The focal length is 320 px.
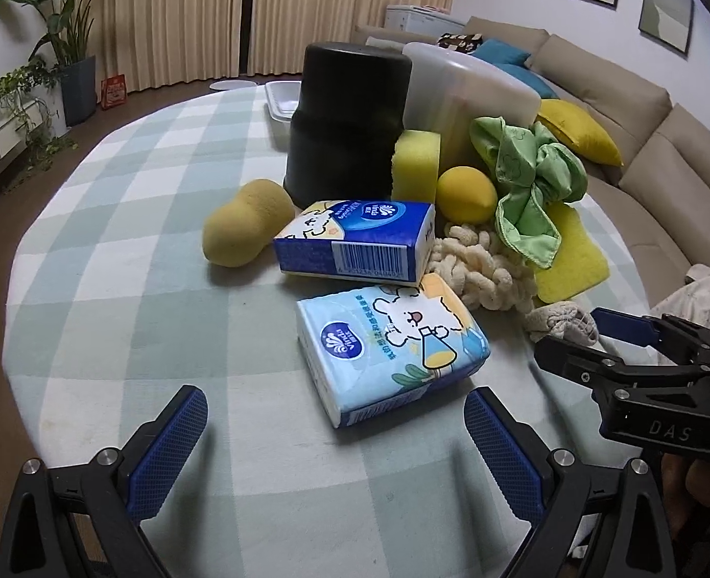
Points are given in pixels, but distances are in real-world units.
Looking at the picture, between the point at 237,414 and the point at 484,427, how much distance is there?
0.318ft

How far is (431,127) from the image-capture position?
19.2 centimetres

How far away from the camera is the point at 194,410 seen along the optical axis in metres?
0.094

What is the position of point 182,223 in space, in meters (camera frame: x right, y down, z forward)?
(-0.118, -0.046, 0.190)

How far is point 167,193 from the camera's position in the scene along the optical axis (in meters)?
0.212

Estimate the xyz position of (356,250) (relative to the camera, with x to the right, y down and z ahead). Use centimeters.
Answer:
(0.1, -1.7, 14.0)

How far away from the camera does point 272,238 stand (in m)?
0.169

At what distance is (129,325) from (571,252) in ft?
0.877

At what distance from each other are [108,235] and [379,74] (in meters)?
0.209

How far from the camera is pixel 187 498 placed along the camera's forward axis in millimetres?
89

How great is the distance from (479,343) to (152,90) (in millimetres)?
3125

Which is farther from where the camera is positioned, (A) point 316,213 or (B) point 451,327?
(A) point 316,213

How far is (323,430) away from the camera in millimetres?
120

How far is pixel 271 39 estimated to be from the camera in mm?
2003

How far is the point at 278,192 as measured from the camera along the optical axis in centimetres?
17.1

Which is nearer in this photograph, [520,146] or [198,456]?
[198,456]

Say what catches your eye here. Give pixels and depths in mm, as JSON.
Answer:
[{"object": "yellow ball", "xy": [466, 194], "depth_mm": 165}, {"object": "upturned black bin", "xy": [350, 127], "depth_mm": 171}, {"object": "dark blue tissue pack", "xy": [358, 242], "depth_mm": 138}, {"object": "checked tablecloth", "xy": [143, 260], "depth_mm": 164}, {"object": "light blue tissue pack", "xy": [391, 349], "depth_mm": 121}, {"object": "translucent tub", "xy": [470, 96], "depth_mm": 164}]

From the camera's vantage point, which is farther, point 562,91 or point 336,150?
point 562,91
